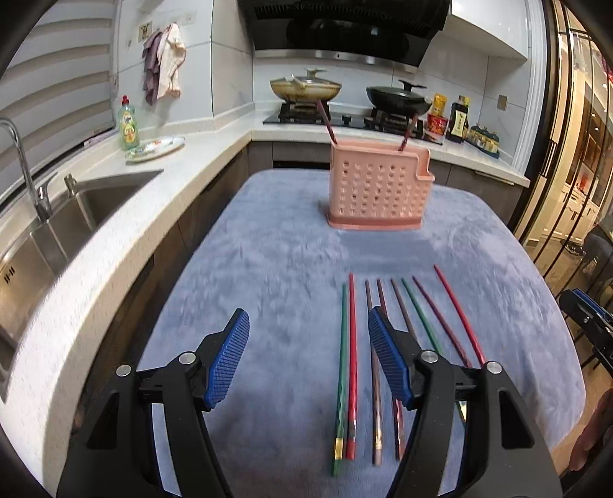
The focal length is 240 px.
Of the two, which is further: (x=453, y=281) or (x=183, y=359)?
(x=453, y=281)

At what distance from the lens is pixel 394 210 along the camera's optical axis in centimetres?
39.1

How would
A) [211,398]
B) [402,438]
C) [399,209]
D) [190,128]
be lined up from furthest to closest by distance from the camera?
[190,128] → [399,209] → [402,438] → [211,398]

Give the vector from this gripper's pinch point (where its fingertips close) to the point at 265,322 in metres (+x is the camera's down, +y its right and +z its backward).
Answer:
(0.052, -0.048, -0.134)

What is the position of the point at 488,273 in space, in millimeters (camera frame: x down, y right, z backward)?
(44, 321, -326)

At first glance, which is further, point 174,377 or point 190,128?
point 190,128

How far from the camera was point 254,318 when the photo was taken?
0.879 ft

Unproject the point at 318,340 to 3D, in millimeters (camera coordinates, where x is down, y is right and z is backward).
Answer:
(103, 13, -249)

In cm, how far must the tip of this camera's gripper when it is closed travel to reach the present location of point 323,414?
13.6

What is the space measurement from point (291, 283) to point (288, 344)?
9.1 centimetres

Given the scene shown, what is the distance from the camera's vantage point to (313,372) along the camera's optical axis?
0.719 ft

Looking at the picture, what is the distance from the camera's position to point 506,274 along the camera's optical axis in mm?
323

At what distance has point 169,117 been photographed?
2.286 feet

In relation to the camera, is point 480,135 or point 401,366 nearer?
point 401,366

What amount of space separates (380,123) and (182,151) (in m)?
0.821

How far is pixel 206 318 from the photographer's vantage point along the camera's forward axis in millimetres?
262

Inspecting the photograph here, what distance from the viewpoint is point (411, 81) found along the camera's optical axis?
3.323 feet

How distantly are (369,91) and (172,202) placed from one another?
96.7 centimetres

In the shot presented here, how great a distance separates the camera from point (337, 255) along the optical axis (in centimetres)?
35.9

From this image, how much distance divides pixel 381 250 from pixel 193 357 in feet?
1.110

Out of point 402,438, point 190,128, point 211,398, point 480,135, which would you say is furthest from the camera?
point 480,135

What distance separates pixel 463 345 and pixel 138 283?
0.442 m

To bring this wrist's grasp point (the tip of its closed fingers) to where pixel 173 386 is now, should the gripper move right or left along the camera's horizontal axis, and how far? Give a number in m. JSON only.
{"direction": "left", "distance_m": 0.043}

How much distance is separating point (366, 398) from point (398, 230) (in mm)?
305

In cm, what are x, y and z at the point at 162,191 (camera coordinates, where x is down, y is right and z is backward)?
(-10.6, -26.9, -37.0)

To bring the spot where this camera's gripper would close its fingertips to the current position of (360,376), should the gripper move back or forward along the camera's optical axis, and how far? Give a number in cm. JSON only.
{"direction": "forward", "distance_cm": 8.5}

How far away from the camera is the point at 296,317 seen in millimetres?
271
